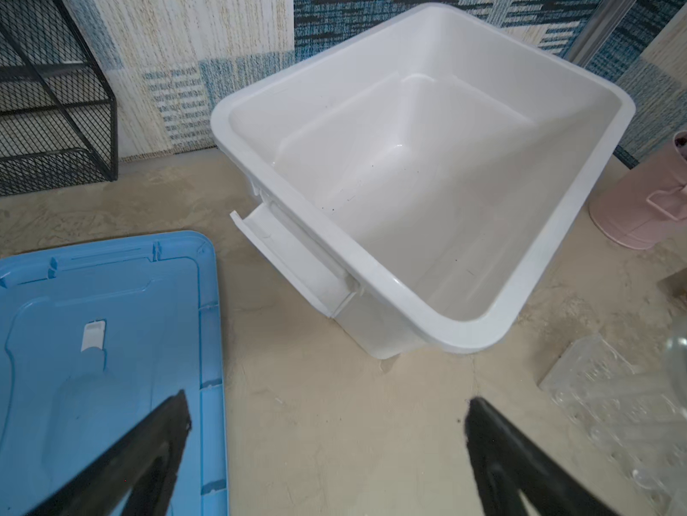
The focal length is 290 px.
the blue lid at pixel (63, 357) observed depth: 0.262m.
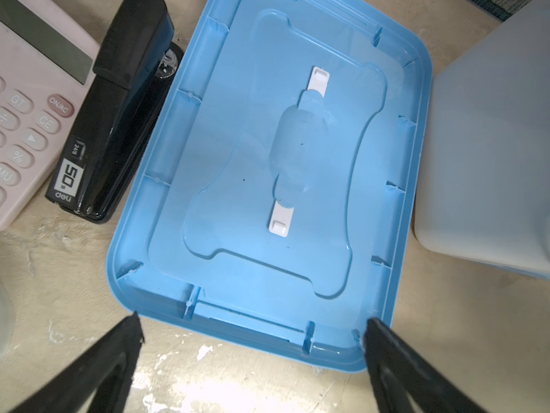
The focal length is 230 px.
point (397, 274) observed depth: 0.234m.
